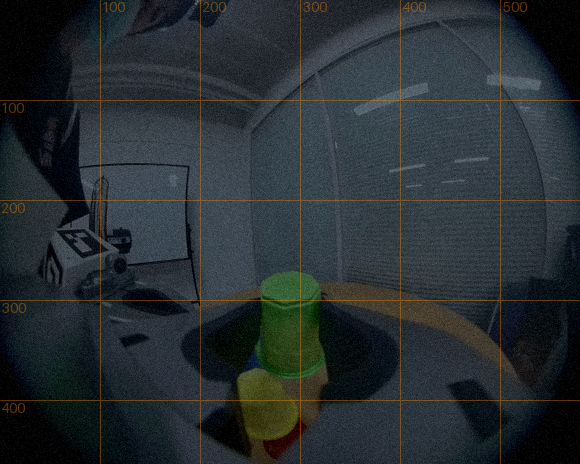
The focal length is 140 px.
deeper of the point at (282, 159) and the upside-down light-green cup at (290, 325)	The point at (282, 159)
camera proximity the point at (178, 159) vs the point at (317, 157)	The point at (317, 157)
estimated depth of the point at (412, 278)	496 mm
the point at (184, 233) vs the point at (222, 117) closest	The point at (184, 233)
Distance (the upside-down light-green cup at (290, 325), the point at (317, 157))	975 mm
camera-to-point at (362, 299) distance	500 mm
